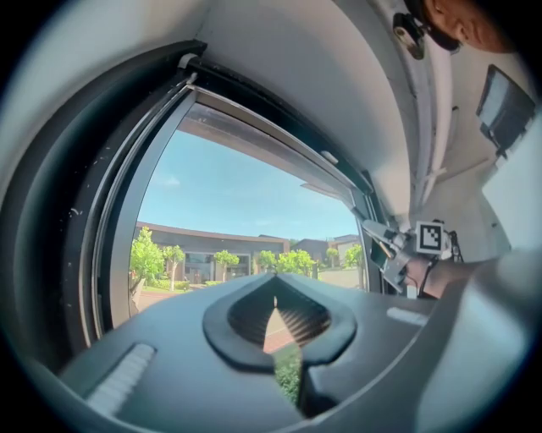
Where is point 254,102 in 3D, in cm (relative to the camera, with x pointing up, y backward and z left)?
(21.3, -19.8, 3.1)

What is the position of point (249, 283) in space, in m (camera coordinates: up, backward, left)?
(-0.050, -0.084, 0.015)

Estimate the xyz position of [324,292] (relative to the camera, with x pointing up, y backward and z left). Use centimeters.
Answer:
(-5.1, -7.2, -3.5)

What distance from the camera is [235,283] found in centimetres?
8.4

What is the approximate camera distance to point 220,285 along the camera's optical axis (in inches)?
3.14

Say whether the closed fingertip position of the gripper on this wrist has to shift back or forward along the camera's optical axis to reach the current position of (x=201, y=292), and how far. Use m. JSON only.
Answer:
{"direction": "back", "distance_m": 0.041}

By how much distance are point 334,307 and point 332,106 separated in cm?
47.4

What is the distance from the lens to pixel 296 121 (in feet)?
0.80

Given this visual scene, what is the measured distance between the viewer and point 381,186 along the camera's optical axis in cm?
70.5

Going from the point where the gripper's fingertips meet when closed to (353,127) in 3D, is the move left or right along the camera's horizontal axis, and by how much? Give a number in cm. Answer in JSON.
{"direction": "right", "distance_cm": 28.6}

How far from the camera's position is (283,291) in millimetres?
90

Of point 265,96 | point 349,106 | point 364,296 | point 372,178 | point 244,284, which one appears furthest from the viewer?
point 372,178

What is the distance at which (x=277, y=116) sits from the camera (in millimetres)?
228

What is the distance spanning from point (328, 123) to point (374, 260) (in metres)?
0.44

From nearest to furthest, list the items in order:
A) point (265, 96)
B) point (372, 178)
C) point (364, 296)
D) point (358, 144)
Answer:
point (364, 296)
point (265, 96)
point (358, 144)
point (372, 178)

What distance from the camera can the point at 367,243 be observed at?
0.51 m

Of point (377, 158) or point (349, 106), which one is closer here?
point (349, 106)

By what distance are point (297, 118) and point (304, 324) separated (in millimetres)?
334

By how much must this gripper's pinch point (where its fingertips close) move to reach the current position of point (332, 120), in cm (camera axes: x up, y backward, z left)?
(36.3, -23.4, -19.6)

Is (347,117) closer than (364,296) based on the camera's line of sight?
No

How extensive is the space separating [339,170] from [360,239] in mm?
393

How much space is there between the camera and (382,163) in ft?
1.67

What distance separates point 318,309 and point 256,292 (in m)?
0.04

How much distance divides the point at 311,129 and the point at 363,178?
35.0cm

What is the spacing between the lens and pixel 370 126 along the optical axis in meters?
0.34

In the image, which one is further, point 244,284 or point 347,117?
point 347,117

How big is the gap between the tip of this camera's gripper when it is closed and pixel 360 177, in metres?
0.51
